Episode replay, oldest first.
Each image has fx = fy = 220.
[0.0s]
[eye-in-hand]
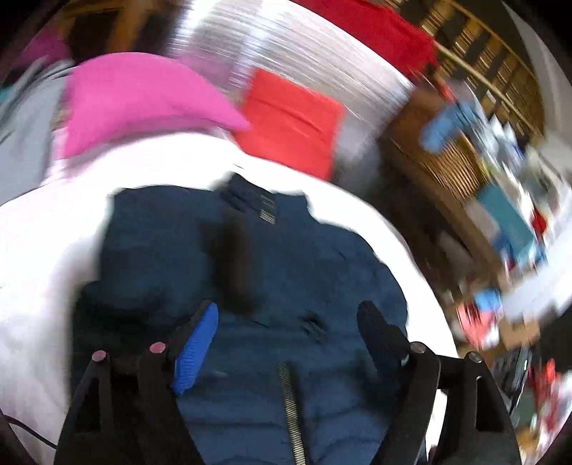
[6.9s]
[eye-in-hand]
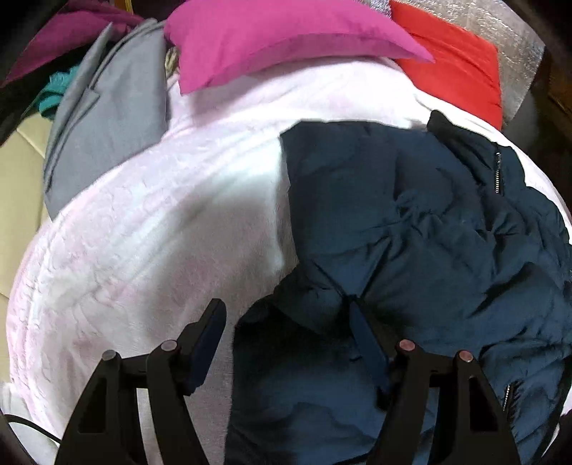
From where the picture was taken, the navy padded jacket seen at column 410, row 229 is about 0.13 metres away.
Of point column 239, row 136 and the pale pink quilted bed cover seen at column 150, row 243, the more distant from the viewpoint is point column 239, row 136.
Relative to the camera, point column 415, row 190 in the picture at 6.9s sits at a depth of 0.15 metres.
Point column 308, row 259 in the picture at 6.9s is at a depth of 0.13 metres.
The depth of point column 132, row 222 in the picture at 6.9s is 0.19 metres.
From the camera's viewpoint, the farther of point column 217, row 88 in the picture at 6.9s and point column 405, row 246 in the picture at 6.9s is point column 217, row 88 in the picture at 6.9s.
